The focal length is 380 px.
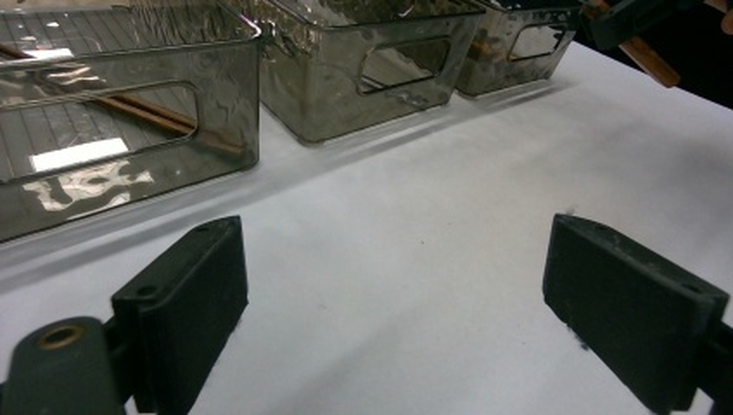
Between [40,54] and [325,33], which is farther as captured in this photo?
[40,54]

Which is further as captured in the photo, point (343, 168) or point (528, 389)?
point (343, 168)

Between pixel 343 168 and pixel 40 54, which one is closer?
pixel 343 168

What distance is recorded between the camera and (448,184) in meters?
0.245

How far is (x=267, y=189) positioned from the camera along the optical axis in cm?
21.1

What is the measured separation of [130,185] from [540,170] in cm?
26.0

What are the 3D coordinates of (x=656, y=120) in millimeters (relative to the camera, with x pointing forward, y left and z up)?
(384, -299, 91)

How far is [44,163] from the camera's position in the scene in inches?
7.61

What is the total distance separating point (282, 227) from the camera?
19.3cm

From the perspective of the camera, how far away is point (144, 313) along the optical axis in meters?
0.061

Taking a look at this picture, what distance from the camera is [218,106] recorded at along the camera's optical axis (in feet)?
0.587

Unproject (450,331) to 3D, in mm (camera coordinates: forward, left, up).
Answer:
(168, -38, -55)

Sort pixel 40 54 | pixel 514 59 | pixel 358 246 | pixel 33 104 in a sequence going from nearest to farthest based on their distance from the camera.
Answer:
pixel 33 104 → pixel 358 246 → pixel 40 54 → pixel 514 59

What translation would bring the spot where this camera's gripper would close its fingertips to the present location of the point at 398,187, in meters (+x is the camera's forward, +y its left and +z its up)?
(0.119, -0.010, 0.020)

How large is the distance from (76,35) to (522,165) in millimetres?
360

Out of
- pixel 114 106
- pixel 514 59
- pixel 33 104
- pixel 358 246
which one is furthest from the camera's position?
pixel 514 59

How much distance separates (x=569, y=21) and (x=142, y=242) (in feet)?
1.294

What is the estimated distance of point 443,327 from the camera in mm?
168

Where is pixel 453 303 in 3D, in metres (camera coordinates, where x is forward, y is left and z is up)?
(0.179, -0.042, -0.046)

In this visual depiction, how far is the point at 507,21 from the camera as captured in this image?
29.4cm

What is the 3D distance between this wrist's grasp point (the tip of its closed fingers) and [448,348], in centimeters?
7.6

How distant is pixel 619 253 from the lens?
0.073 metres

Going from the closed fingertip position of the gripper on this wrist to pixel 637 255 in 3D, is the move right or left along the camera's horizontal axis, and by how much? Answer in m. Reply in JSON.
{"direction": "right", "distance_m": 0.043}

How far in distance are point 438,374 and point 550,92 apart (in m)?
0.338

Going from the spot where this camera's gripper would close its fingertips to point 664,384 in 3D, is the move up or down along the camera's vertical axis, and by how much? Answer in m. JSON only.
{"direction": "down", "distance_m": 0.024}

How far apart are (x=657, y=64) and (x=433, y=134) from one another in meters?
0.158

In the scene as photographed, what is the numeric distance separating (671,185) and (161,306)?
0.362 metres
